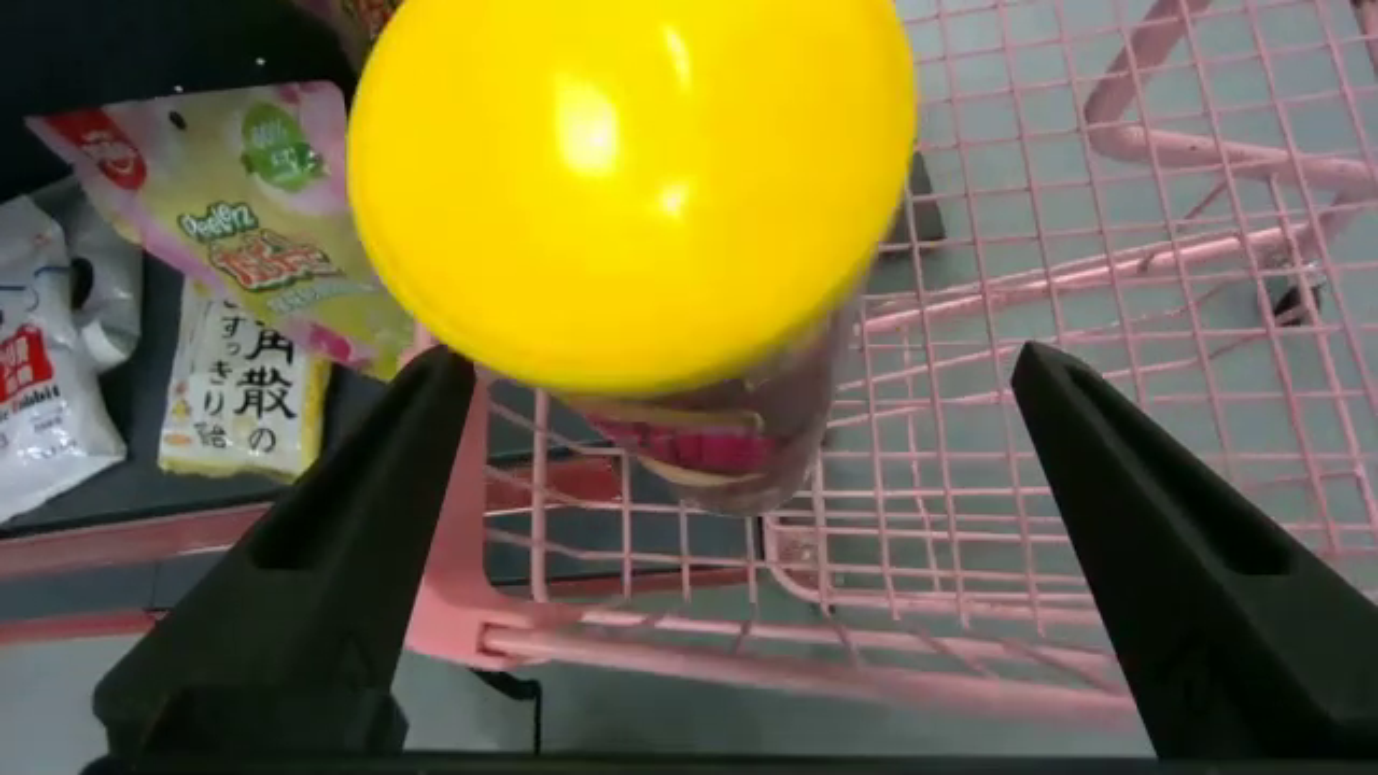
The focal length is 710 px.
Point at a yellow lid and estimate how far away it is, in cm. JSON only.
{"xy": [623, 184], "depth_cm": 7.6}
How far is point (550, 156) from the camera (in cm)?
7.8
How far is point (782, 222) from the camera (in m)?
0.077
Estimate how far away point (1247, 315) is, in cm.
81.9
